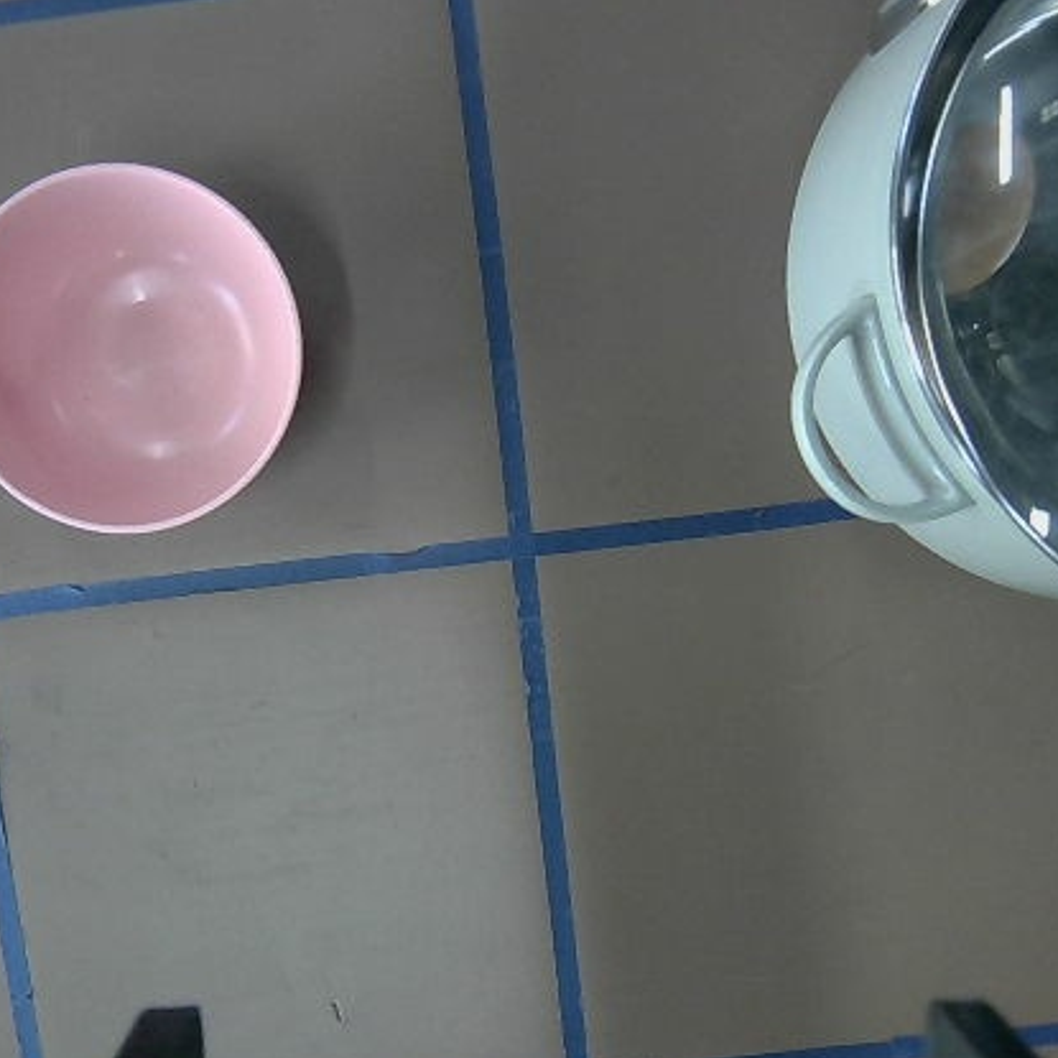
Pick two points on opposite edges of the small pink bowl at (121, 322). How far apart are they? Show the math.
True span ≈ 13.4 cm
Edge pixels: (119, 164), (119, 531)
Apparent span = 531 - 164 = 367 px
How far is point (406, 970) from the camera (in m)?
0.515
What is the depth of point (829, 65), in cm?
46.9
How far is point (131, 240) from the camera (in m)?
0.460
